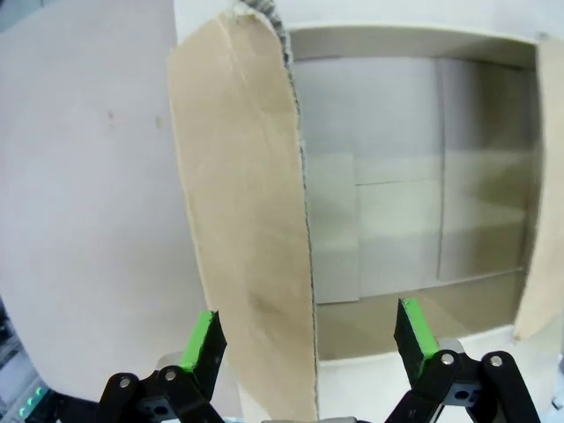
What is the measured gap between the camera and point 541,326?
0.207 m

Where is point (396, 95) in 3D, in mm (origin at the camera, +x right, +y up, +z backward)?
(110, 116, -280)

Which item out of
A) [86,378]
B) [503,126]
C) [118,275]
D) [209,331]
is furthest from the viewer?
[86,378]

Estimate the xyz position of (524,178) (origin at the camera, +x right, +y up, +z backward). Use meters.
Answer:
(0.281, 0.044, -0.294)

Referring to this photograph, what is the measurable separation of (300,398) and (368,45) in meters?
0.258

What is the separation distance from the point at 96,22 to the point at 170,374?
359 millimetres

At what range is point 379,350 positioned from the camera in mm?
246

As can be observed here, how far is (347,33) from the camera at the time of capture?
0.199m

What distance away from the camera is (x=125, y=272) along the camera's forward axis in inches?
13.43

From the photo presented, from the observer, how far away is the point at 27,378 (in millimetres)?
1276

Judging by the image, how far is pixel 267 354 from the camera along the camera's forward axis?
16.7 cm

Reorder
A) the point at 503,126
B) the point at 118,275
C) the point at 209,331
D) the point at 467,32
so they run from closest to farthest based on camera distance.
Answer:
the point at 209,331, the point at 467,32, the point at 503,126, the point at 118,275

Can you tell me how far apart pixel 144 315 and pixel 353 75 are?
0.357 meters

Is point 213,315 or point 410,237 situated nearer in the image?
point 213,315

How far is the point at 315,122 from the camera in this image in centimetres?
28.7

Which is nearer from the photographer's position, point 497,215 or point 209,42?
point 209,42

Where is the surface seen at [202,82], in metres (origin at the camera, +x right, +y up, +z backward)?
(-0.041, 0.069, -0.153)

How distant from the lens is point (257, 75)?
11.7 centimetres

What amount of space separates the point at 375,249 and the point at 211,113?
0.756 ft

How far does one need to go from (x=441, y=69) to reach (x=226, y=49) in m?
0.244

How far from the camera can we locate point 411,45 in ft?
0.740

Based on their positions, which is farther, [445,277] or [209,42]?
[445,277]

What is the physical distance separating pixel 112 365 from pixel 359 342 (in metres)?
0.355
